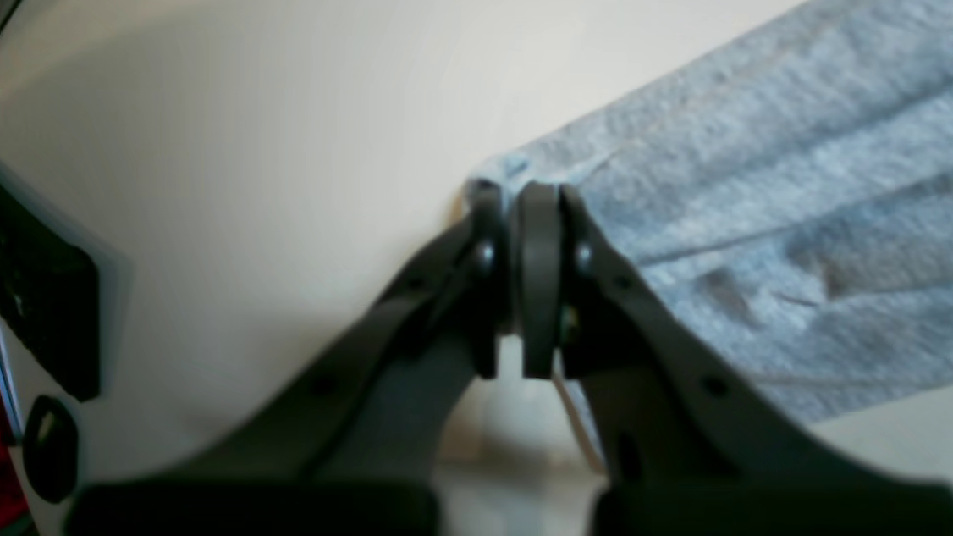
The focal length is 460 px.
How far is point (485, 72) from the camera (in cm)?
21.1
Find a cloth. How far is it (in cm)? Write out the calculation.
Pixel: (814, 181)
Edges: (754, 31), (934, 387)
Apparent span = sqrt((934 - 754)**2 + (387 - 31)**2) = 399 px
Real span ~ 13.1 cm
Distance from the camera = focal length * real span / apparent span = 460 * 13.1 / 399 = 15.1 cm
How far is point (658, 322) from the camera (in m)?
0.076
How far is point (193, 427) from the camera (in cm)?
32.8
